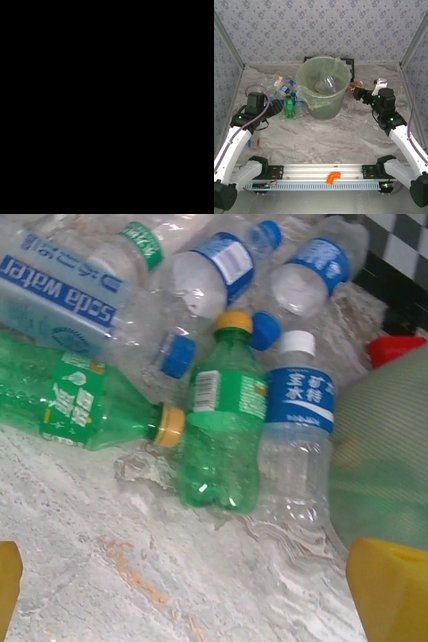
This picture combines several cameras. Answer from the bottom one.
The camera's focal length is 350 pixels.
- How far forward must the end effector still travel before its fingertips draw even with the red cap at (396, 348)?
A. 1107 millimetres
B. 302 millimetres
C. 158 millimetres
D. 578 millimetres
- B. 302 millimetres
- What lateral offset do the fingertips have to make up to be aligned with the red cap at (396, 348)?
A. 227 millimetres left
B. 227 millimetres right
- B. 227 millimetres right
